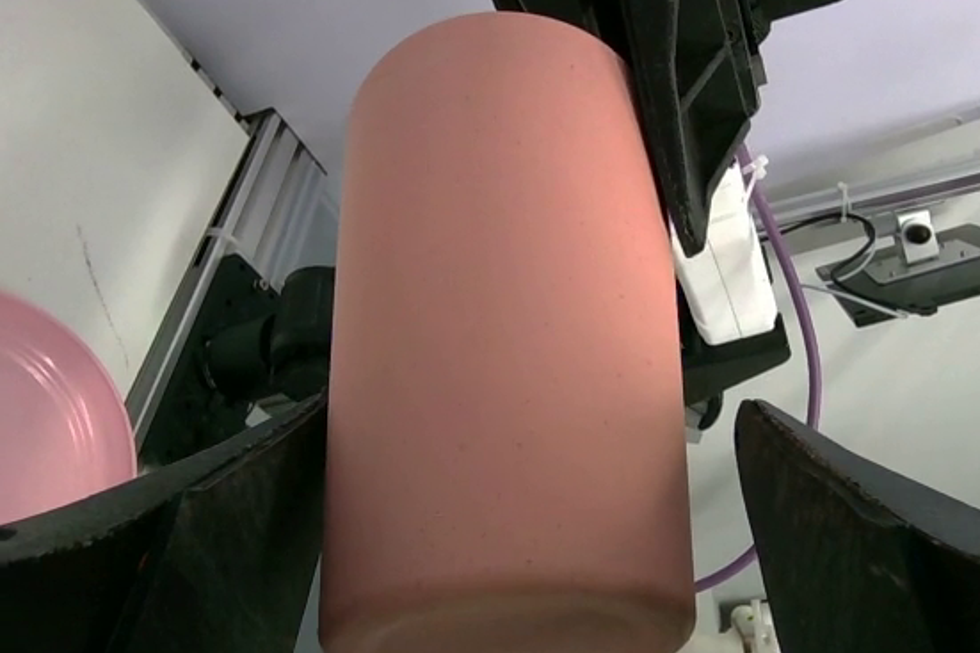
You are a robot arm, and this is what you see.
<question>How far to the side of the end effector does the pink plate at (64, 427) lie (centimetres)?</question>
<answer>30.1 cm left</answer>
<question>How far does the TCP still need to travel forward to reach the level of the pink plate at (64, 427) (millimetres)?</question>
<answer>133 mm</answer>
